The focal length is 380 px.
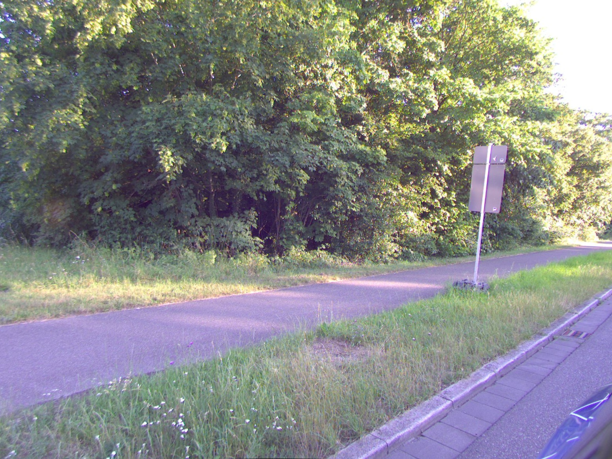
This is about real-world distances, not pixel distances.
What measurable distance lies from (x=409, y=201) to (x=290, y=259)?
18.9 ft

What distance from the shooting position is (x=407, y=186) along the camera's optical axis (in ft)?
43.7

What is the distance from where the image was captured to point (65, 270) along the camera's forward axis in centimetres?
794

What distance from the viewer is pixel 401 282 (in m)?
9.13

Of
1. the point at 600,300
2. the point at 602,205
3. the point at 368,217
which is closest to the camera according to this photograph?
the point at 600,300

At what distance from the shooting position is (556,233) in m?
28.9

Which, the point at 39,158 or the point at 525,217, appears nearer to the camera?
the point at 39,158

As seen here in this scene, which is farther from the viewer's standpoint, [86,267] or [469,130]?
[469,130]

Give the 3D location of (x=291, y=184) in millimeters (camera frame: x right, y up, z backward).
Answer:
(-433, 1278, -11134)

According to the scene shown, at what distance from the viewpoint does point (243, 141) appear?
909cm

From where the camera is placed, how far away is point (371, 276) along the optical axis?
9.65 meters

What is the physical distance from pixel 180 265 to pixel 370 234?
7.13 meters

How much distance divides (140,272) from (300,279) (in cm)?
339

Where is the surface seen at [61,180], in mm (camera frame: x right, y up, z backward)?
(-6404, 1228, -9488)

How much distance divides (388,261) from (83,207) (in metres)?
10.1

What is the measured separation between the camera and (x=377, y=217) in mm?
12518

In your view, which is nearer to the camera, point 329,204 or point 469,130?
point 329,204

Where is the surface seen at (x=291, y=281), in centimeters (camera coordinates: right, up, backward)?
(-33, -109, -820)

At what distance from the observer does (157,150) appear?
26.1ft

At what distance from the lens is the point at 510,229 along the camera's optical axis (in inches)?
837

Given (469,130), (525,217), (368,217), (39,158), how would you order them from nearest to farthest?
(39,158) < (368,217) < (469,130) < (525,217)

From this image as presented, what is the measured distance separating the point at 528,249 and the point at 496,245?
4.87ft

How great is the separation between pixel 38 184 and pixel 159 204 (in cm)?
312
